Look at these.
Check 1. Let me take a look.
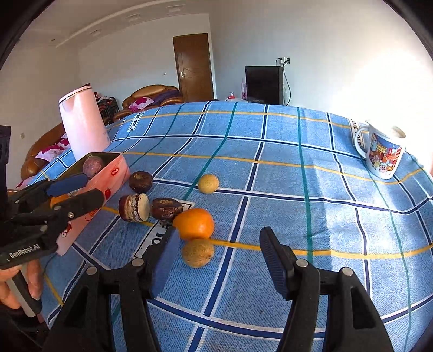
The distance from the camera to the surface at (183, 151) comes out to 32.2 cm.
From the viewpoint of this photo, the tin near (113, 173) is 23.4 cm away.
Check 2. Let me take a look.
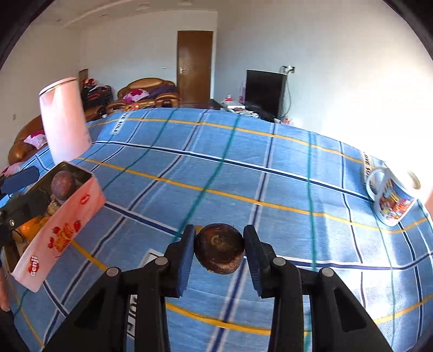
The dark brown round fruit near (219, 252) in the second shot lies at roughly 10.7 cm from the camera.
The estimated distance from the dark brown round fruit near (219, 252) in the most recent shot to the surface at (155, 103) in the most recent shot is 325.4 cm.
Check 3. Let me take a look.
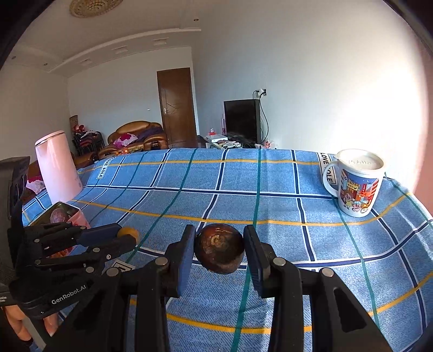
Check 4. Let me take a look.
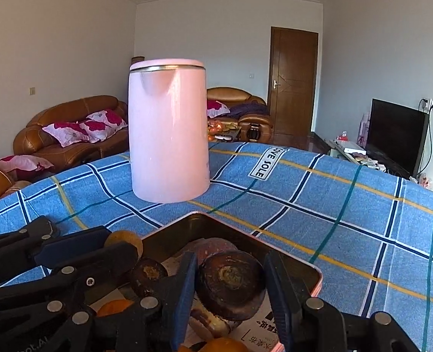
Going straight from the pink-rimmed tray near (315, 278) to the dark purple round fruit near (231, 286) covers 9.7 cm.
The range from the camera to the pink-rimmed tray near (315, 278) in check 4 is 16.2 cm.
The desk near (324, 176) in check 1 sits 22.2 cm from the camera.
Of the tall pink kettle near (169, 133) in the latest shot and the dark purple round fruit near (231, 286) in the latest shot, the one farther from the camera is the tall pink kettle.
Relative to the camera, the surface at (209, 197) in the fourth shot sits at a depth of 37.7 cm.
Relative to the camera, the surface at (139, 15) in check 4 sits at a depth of 367.4 cm.
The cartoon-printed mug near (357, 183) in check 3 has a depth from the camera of 18.8 cm.
